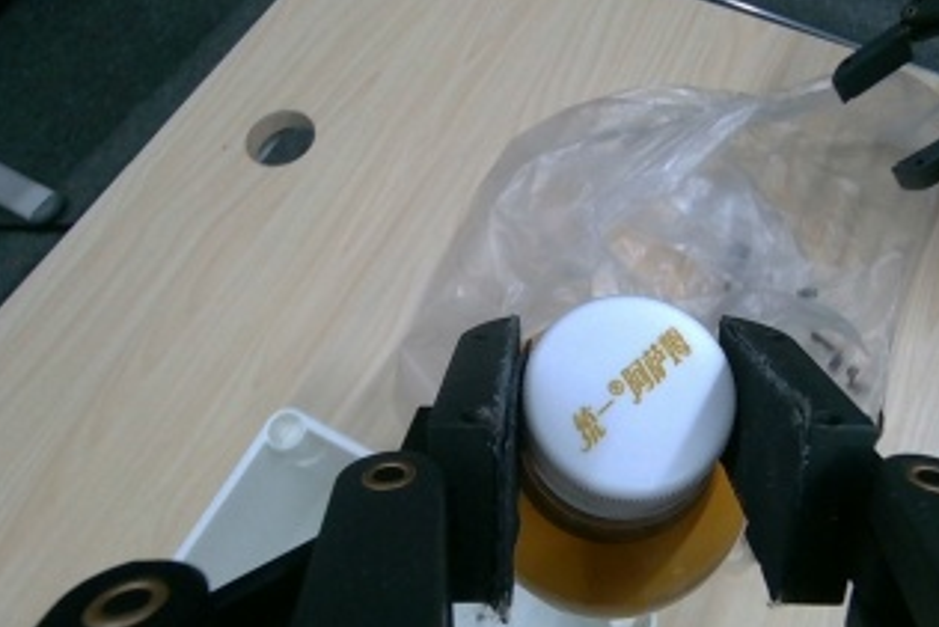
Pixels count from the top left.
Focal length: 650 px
- Width of the white cap please. Use centimeters. Return JSON.
- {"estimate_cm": 2.9}
- Report the depth value at the white cap. Use centimeters. Return JSON.
- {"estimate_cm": 9.0}
- How far away does the plastic bag sit from the point where this was shot, in centimeters? Return JSON.
- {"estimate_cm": 40.2}
